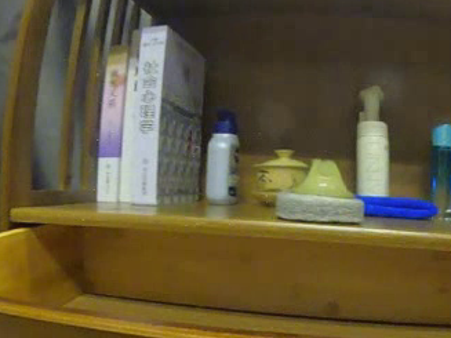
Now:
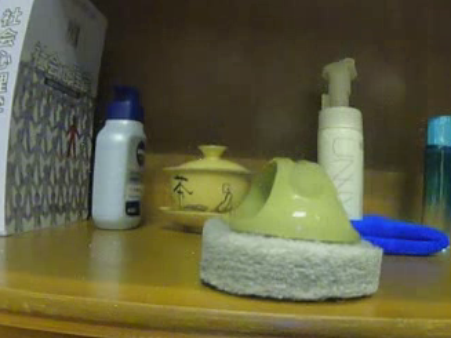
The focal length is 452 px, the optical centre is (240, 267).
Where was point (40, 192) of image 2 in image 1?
[173, 180]
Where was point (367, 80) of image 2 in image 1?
[394, 99]
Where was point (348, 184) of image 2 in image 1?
[376, 174]
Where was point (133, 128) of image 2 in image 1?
[231, 139]
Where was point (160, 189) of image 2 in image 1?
[250, 179]
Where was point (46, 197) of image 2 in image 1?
[176, 184]
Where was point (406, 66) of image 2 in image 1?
[424, 86]
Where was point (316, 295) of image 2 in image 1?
[326, 221]
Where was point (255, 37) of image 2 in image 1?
[313, 69]
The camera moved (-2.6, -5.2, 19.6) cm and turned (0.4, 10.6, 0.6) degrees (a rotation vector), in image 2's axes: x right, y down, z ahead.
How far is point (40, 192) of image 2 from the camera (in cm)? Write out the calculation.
Match in image 1: (173, 180)
Lens distortion: too large to triangulate
Depth ≈ 32.7 cm
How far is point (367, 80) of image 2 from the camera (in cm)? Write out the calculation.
Match in image 1: (394, 99)
Lens distortion: too large to triangulate
Depth ≈ 45.4 cm
